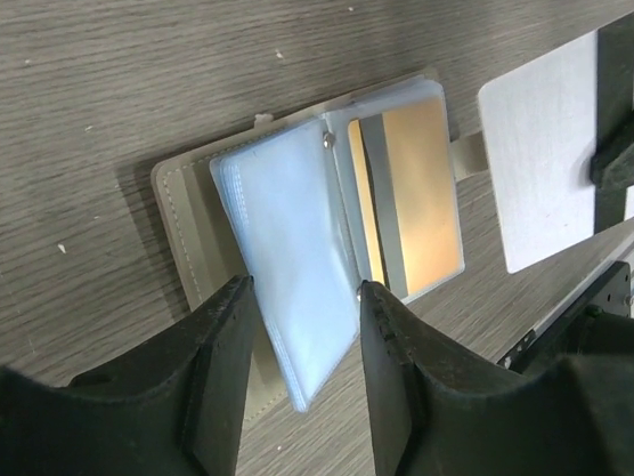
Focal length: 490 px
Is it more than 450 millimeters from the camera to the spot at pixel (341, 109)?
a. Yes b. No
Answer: b
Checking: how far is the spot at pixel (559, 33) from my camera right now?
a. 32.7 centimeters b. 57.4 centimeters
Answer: a
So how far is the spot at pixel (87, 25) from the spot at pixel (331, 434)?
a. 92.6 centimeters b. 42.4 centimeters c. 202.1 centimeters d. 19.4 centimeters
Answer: d
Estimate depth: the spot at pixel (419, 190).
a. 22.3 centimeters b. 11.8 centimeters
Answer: a
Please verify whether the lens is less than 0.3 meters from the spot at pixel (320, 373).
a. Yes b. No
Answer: a
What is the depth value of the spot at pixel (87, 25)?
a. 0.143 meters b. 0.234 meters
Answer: a
